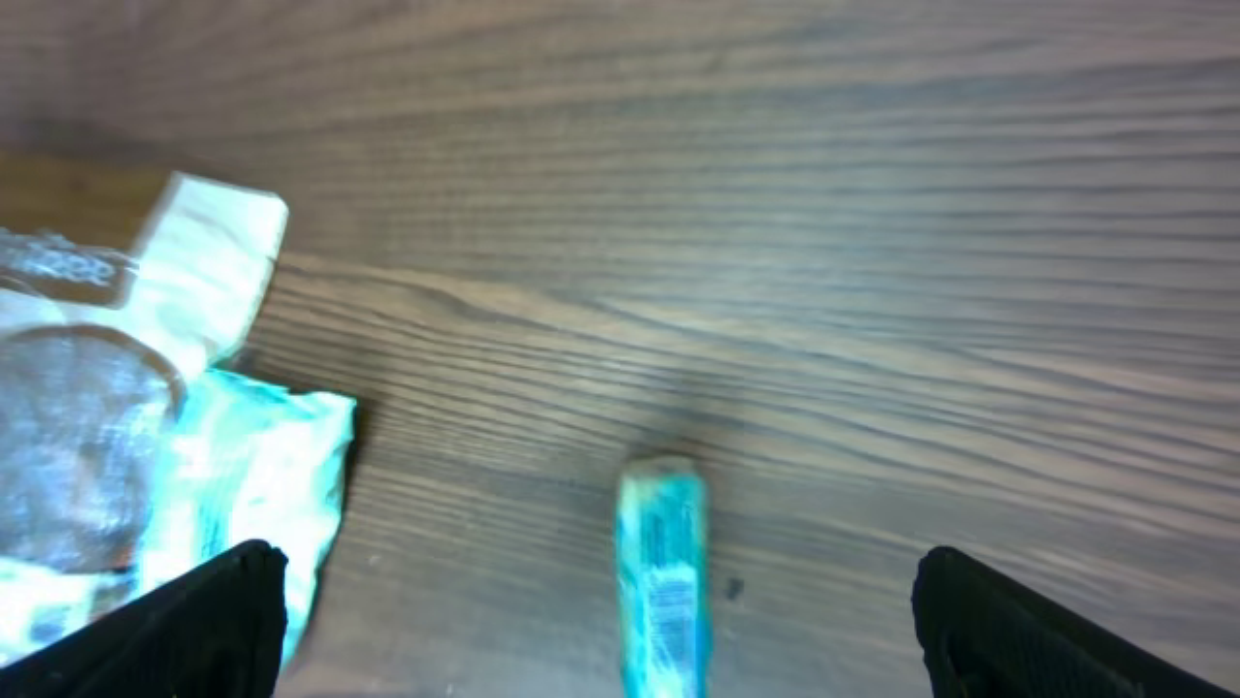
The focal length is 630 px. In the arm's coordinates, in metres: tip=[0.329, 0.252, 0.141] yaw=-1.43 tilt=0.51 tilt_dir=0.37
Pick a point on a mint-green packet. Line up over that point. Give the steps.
Mint-green packet: pixel (661, 503)
Spot straight below the gripper: (656, 485)
Offset right in the picture ≈ 0.001 m
Offset up in the picture ≈ -0.004 m
Picture right, in the arm's axes = (cos(yaw), sin(yaw)) = (cos(-1.43), sin(-1.43)) = (0.140, -0.990)
Picture up, in the arm's axes = (-sin(yaw), cos(yaw)) = (0.990, 0.140)
Move = offset right × picture right + offset up × picture up = 0.001 × (0.140, -0.990) + (-0.004) × (0.990, 0.140) = (-0.004, -0.002) m
Target = tip + move = (0.329, 0.252) + (-0.004, -0.002) = (0.325, 0.250) m
Distance to move = √((-0.004)² + (-0.002)²) = 0.004 m
Lined up before the move (within 0.02 m)? 0.004 < 0.02, so yes
